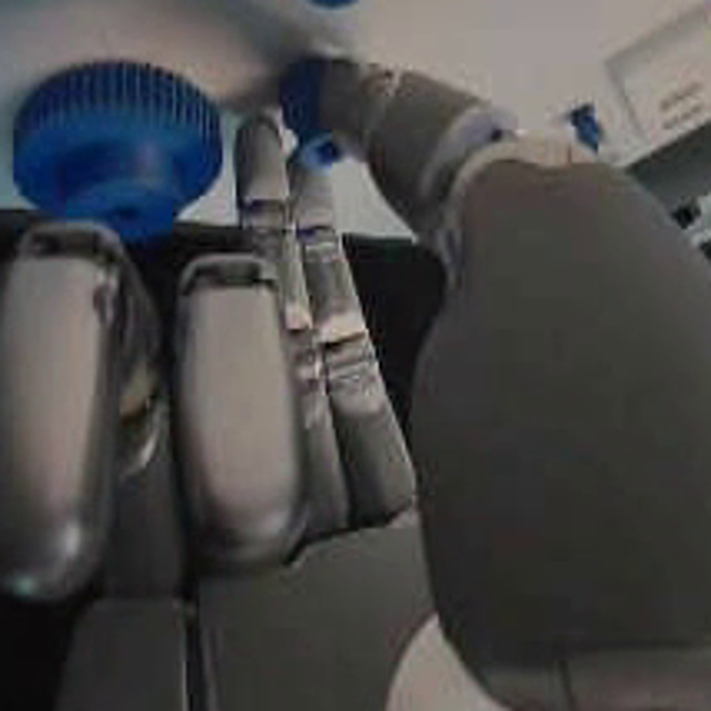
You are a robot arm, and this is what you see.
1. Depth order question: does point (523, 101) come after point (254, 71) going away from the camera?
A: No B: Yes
B
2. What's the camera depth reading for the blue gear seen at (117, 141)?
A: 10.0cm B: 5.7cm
A
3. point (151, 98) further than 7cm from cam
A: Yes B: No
A
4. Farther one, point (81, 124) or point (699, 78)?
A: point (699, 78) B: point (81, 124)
A
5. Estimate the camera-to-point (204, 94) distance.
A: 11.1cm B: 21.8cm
A
